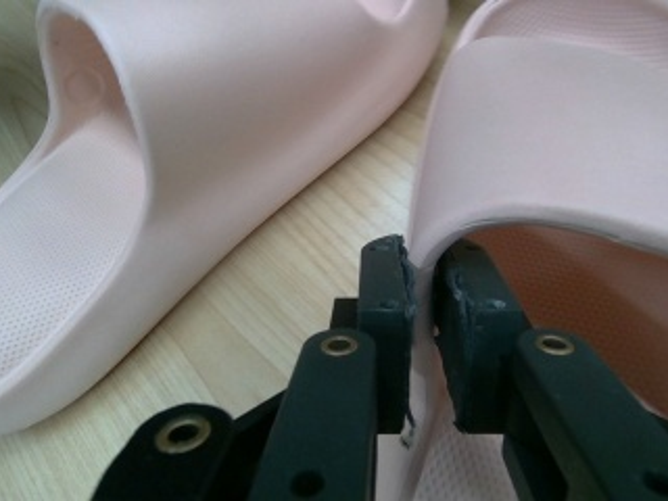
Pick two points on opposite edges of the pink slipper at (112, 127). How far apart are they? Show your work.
Physical size ~ 9.5 cm
Edges: (43, 50), (225, 251)
Size in the image = sqrt((225 - 43)**2 + (251 - 50)**2) = 271 px
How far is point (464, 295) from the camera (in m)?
0.078
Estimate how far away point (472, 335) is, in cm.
7.3
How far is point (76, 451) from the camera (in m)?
0.165
